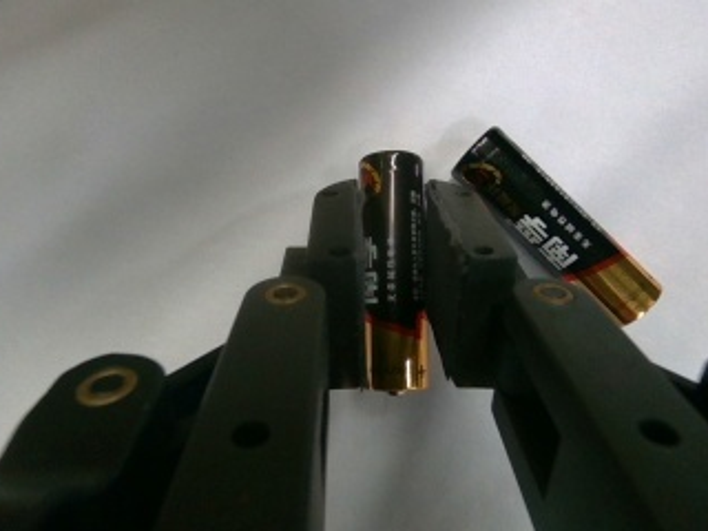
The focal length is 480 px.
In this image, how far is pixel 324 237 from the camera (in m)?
0.083

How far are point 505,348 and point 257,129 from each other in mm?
74

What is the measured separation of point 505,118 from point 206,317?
0.083m

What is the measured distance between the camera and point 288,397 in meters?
0.057

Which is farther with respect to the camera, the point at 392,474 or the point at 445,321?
the point at 392,474

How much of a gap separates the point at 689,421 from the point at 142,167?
0.369 ft

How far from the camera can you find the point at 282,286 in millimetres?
77

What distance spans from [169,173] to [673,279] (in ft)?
0.390

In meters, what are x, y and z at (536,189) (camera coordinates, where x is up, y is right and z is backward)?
(0.016, 0.038, -0.098)

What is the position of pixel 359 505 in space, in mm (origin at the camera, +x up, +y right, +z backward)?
(-51, 1, -102)

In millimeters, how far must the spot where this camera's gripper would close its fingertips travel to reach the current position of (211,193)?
42

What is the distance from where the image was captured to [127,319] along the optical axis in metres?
0.107

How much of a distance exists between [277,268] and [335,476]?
0.047 meters

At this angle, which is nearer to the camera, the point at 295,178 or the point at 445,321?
the point at 445,321

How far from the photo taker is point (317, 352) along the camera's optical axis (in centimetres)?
6.4

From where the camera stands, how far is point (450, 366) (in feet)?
0.272

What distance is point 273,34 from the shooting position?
4.59 inches

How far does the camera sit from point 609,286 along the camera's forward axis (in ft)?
0.319

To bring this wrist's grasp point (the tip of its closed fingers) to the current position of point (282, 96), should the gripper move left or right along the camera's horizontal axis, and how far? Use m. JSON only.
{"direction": "left", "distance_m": 0.024}

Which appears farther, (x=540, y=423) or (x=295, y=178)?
(x=295, y=178)

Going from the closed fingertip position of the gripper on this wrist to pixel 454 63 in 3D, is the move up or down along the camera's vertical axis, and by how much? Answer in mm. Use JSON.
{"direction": "up", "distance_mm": 44}

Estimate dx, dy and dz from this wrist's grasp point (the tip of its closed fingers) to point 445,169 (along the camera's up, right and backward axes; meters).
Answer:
(0.018, 0.014, -0.004)

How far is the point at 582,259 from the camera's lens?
0.098 metres

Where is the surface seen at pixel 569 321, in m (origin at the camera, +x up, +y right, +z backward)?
(-0.008, 0.031, -0.068)

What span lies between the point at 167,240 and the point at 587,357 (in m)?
0.089
